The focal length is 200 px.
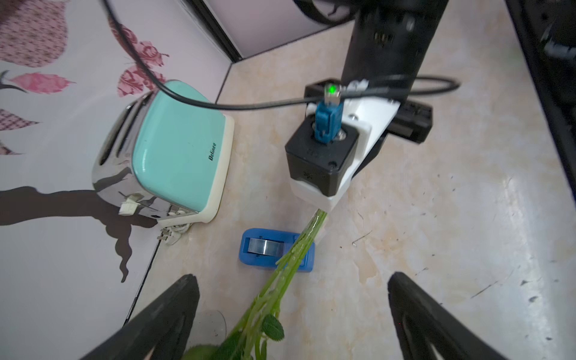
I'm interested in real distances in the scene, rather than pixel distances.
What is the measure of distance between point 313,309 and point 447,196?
243mm

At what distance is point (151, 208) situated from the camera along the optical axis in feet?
1.337

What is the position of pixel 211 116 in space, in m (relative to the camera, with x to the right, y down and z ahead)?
(-0.189, -0.125, 0.482)

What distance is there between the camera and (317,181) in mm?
111

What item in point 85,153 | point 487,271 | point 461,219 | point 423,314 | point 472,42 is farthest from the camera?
point 85,153

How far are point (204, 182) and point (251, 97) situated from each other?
0.283 metres

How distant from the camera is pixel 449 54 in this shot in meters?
0.369

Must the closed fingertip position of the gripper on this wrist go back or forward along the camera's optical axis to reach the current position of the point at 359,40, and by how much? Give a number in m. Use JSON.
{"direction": "forward", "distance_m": 0.056}

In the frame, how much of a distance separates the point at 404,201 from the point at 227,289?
1.101 feet

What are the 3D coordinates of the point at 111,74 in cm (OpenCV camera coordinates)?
(-42.1, -21.6, 47.2)

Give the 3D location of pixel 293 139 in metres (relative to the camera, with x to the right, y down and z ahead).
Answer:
(0.002, -0.018, 0.115)

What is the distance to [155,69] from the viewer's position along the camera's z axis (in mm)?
559

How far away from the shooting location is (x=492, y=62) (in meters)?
0.329

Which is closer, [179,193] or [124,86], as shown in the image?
[179,193]

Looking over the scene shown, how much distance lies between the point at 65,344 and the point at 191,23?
823mm

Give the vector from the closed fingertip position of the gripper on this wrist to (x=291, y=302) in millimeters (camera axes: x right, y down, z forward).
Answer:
(1, 139, 218)

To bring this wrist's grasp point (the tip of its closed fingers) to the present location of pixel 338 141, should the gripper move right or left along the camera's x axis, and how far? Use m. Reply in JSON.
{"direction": "right", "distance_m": 0.026}

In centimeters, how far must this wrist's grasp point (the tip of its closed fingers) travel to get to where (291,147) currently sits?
6.6

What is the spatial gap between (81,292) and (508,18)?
941mm

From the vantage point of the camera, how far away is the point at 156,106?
14.60 inches

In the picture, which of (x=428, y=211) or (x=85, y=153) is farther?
(x=85, y=153)

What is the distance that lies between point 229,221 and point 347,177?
371 millimetres

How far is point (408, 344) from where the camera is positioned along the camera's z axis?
3.05 inches

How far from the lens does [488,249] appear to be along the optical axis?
241 millimetres

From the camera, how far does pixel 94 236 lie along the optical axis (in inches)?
17.12

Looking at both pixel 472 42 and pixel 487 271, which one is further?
pixel 472 42

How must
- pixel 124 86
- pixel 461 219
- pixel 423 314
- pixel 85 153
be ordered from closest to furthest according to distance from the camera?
pixel 423 314 < pixel 461 219 < pixel 85 153 < pixel 124 86
